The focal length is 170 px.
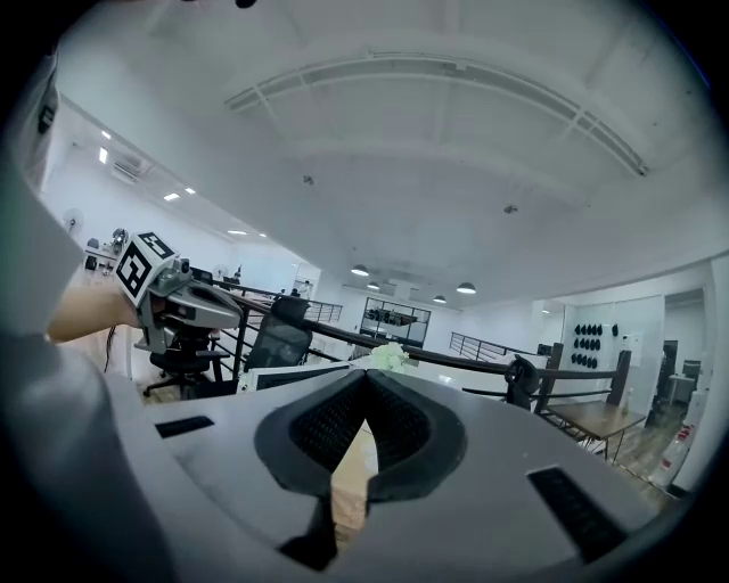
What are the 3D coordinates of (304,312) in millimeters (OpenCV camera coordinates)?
(-416, 170, 1128)

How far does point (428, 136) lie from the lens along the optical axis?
6.046 feet

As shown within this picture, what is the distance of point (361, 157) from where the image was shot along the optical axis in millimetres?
2481

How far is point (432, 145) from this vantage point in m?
1.967

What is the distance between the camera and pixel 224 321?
19.6 cm

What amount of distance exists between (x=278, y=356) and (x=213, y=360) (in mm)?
507

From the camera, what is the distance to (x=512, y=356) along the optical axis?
7.626ft

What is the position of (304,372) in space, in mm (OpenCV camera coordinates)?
(-186, 259, 477)

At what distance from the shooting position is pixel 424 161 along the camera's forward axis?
2.272 m

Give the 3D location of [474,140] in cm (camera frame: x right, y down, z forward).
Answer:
(144.8, -196.8, 166.5)

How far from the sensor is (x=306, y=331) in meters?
1.091

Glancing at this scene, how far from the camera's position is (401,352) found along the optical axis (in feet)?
2.064

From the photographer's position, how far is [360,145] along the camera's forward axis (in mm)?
2245
